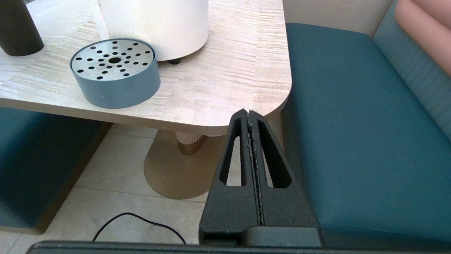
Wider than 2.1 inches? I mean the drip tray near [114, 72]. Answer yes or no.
yes
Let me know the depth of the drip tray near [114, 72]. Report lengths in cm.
31.9 centimeters or so.
